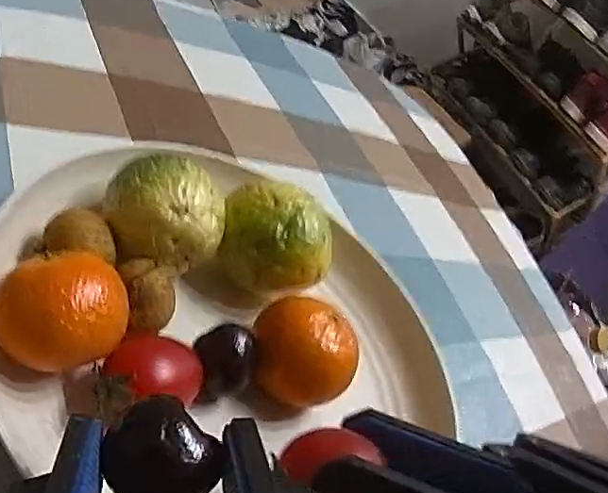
Of the point at (424, 75) and the point at (363, 191), the more distant from the viewpoint is the point at (424, 75).
Looking through the camera, the point at (340, 462) is about 163mm away.
The distance from the camera to the point at (518, 313) is 473mm.
Between the point at (36, 246) and the point at (433, 57), the one more in the foreground is the point at (36, 246).
The photo places the point at (399, 22) at a depth of 2703mm.
The straight-line distance between the point at (518, 313) and the point at (363, 191) is 173mm.
From the point at (424, 75) to the point at (340, 462) it is 2159mm.
